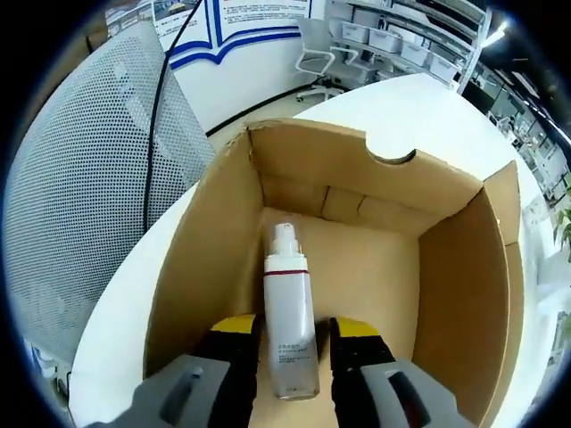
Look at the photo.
Pixel (277, 197) lies at roughly 14.1cm from the camera.
The camera is separated from pixel (404, 189) by 10.1cm.
Between the white pump bottle near (288, 323) and pixel (385, 104), the distance is 38.1cm.
The Euclidean distance from pixel (293, 199) to pixel (277, 197) measures 1.2cm.
The difference in camera distance, pixel (385, 104) minus pixel (256, 229), is 12.4cm.
In this image, the depth of the white pump bottle near (288, 323) is roughly 9.4cm.
The camera's distance to pixel (275, 94) comes out to 145.4cm.
The distance from the camera to pixel (293, 199) exceeds that to pixel (251, 331) by 5.6cm.
